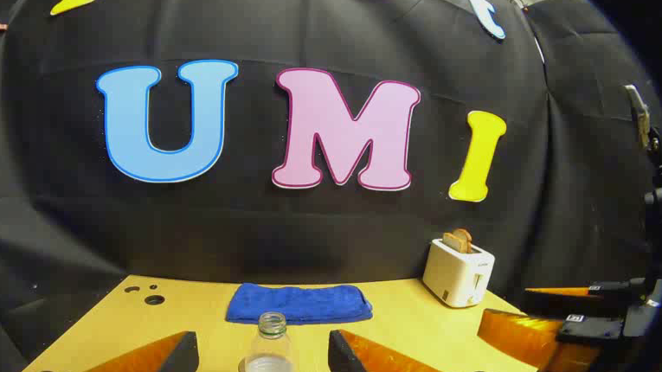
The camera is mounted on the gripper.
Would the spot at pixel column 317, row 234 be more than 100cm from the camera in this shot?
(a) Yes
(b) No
b
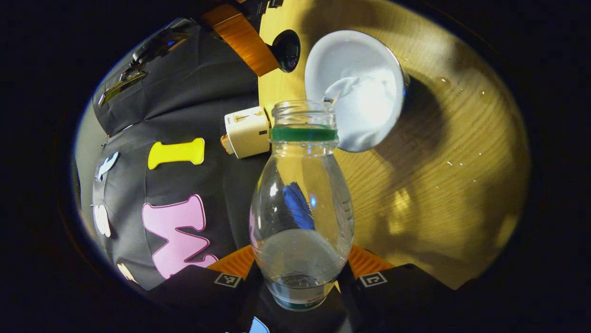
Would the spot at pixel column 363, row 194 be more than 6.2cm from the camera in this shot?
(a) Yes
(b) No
a
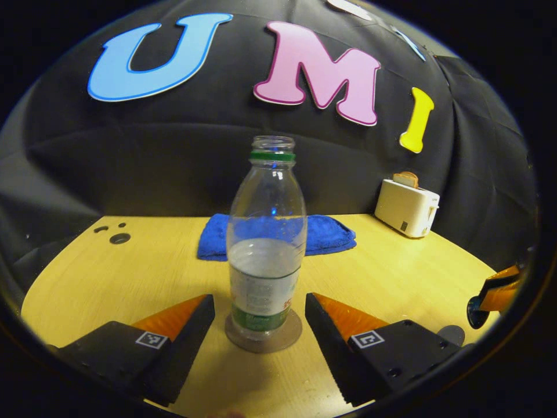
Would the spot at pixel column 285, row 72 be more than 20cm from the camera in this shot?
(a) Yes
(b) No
a
